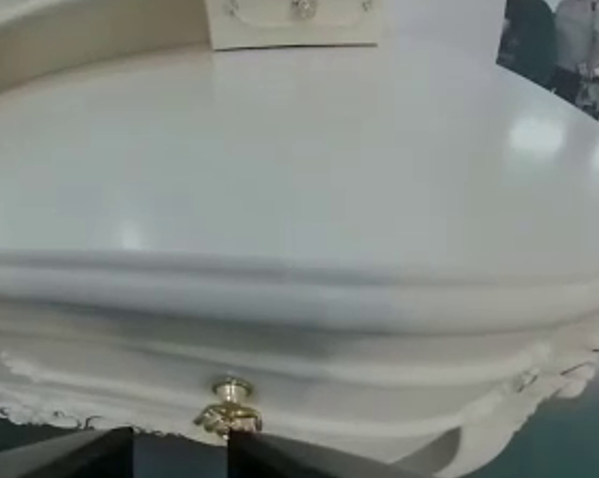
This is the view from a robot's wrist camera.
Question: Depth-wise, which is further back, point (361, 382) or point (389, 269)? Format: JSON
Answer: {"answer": "point (361, 382)"}

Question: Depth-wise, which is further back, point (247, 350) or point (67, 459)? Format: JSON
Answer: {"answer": "point (247, 350)"}

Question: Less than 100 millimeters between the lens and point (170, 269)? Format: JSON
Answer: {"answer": true}

